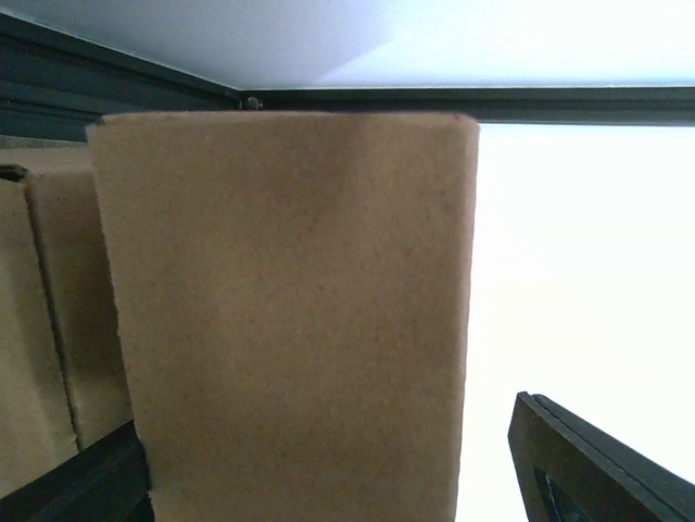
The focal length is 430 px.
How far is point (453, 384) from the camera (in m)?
0.07
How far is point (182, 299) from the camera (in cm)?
6.5
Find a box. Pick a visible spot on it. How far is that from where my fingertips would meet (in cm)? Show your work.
Where the fingertips would meet: pixel (354, 420), depth: about 9.5 cm
Box: pixel (290, 249), depth: about 6.2 cm
Ahead = object depth - fingertip depth = 6.2 - 9.5 = -3.3 cm
Right of the fingertips: about -0.9 cm
Down from the fingertips: about -3.7 cm
Total distance = sqrt(ahead^2 + right^2 + down^2) = sqrt((-3.3)^2 + (-0.9)^2 + (-3.7)^2) = 5.0 cm
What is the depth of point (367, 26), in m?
0.25
